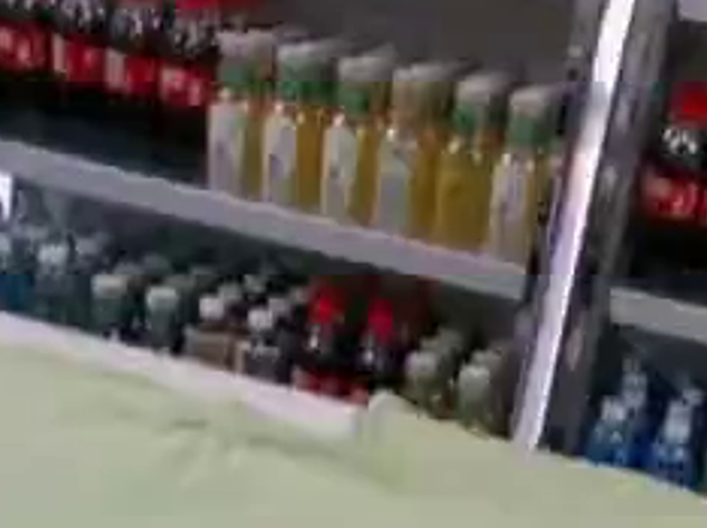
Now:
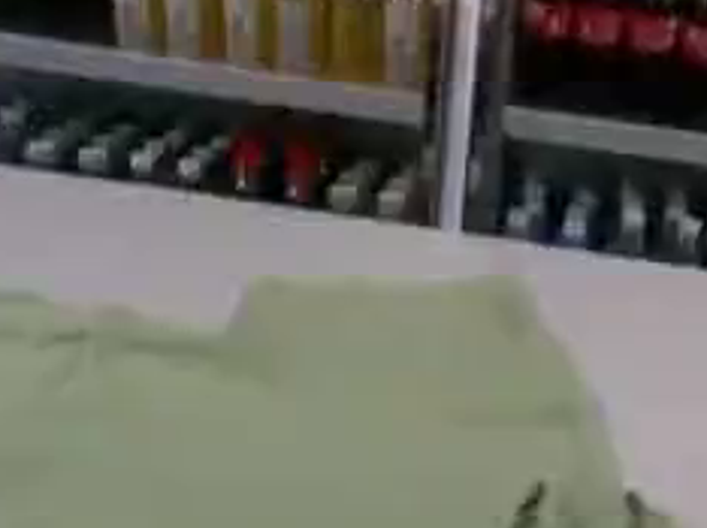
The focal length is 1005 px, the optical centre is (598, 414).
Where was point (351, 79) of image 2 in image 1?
[449, 244]
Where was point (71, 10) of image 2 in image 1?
[165, 147]
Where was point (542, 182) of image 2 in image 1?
[644, 373]
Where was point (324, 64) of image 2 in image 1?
[422, 226]
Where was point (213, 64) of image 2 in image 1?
[303, 215]
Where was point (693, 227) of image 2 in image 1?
out of view
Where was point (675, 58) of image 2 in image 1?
out of view
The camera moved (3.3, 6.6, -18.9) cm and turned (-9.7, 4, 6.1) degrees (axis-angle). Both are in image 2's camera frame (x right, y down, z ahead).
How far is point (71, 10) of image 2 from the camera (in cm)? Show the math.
Match in image 1: (165, 147)
Lens distortion: too large to triangulate
Estimated depth: about 134.3 cm
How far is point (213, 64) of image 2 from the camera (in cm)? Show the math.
Match in image 1: (303, 215)
Lens distortion: small
Corrected for the turn = (303, 215) rotated by (9.7, -4, -6.1) degrees = (178, 63)
Shift in x = 178 - 213 = -35 px
Pixels from centre = 178 - 598 = -420 px
Depth = (focal length * move right - pixels from centre * move ahead) / shift = (1005 * 3.3 - (-420) * (-18.9)) / (-35) = (3316.5 - 7938) / (-35) = -4621.5 / (-35) = 132.0 cm
